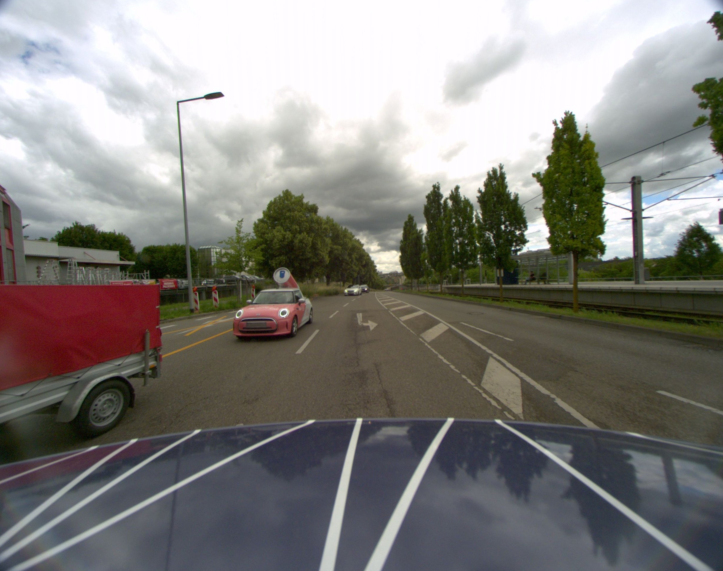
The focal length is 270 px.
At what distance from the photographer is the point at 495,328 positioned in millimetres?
8826

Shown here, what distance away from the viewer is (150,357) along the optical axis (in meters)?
3.68

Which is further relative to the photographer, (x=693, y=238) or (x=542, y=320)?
(x=693, y=238)

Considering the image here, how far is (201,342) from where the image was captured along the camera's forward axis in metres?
8.09

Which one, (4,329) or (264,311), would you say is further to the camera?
(264,311)

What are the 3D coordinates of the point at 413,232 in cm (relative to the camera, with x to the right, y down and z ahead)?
(727, -745, 3788)

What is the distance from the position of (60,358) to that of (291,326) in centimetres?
505

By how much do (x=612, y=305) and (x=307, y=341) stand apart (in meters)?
17.1

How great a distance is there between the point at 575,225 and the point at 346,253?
106ft

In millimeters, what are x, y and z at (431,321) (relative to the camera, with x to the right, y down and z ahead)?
(2746, 1435, 10689)

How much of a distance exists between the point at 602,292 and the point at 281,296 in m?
17.8

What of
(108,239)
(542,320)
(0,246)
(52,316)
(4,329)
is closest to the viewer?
(4,329)

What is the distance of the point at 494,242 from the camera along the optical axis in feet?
51.4

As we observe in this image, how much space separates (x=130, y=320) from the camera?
11.2 feet

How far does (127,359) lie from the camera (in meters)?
3.35

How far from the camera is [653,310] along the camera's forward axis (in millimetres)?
12616

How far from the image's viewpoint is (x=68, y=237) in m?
52.8

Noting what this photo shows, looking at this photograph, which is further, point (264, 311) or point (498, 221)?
point (498, 221)

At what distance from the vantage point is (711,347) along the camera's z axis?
221 inches

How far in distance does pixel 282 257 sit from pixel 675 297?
84.7ft

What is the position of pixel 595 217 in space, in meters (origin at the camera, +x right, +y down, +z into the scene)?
(8.72, -2.56, 10.11)

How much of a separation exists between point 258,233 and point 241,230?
6.82m

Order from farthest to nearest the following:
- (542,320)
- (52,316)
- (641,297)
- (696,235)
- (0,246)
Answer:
(696,235)
(0,246)
(641,297)
(542,320)
(52,316)
